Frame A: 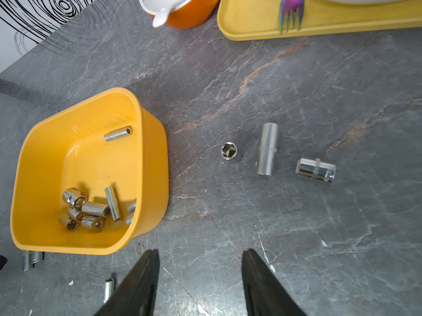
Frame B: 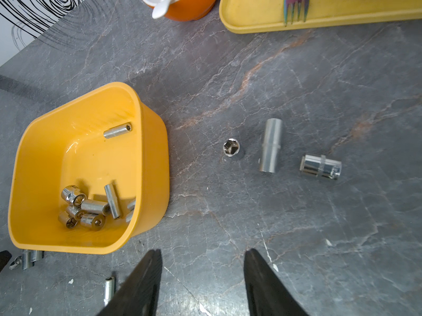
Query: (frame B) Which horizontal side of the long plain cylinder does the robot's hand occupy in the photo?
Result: Right.
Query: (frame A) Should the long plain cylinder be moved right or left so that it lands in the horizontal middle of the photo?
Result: Right.
